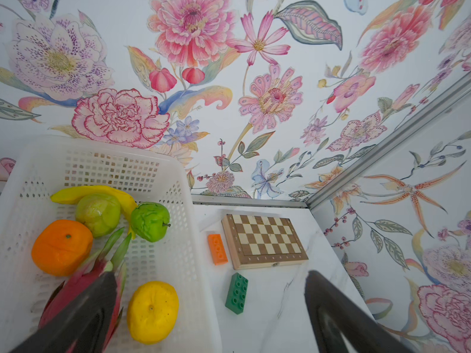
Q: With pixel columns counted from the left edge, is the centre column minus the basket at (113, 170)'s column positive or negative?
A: positive
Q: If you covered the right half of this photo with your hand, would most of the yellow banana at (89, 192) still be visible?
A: yes
